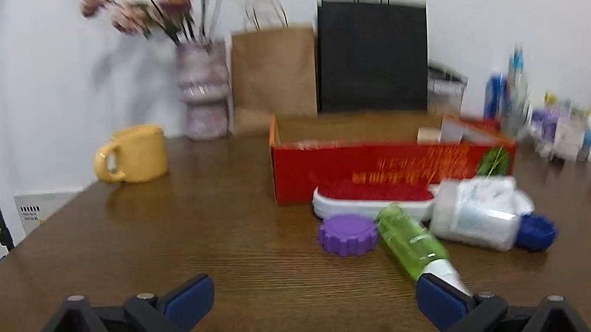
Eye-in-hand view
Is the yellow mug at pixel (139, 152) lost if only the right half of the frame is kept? Yes
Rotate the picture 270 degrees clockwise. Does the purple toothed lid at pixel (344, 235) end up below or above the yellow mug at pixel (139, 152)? Above
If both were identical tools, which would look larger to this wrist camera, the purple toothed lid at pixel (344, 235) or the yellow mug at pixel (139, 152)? The purple toothed lid
